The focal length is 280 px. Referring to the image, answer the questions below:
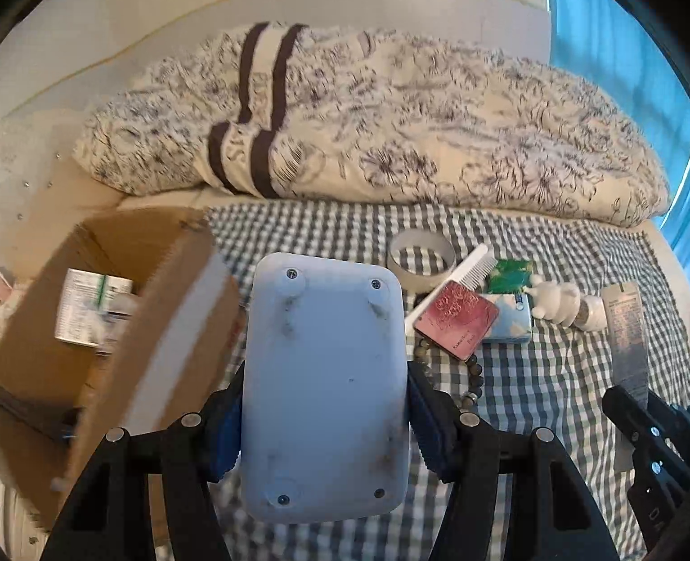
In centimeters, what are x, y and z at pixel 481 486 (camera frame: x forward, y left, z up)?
(4.7, -3.4, -4.8)

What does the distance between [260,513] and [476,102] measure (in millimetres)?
683

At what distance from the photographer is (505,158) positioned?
36.1 cm

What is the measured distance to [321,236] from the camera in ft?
1.25

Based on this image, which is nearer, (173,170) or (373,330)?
(373,330)

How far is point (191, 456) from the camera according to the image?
54 mm

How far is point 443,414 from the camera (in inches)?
3.13

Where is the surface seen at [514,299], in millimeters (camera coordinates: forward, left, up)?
(256, -182, -18)

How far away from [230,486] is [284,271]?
0.21 meters

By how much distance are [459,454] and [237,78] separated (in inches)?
30.52

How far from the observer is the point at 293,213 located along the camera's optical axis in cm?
41.9

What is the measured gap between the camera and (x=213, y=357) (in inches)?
8.51

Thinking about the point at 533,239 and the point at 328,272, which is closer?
the point at 328,272

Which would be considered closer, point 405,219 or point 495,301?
point 495,301

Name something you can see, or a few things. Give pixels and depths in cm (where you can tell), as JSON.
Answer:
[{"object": "bead bracelet", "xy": [472, 379]}, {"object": "open cardboard box", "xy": [168, 302], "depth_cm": 16.0}, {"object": "tape roll", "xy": [423, 260], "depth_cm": 33.9}, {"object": "floral duvet", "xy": [385, 136], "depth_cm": 41.8}, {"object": "white comb", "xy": [472, 268], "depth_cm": 30.5}, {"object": "white carton", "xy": [87, 306]}]

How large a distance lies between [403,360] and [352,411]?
0.03m

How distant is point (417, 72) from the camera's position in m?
0.49

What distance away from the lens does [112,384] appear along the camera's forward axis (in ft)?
0.35
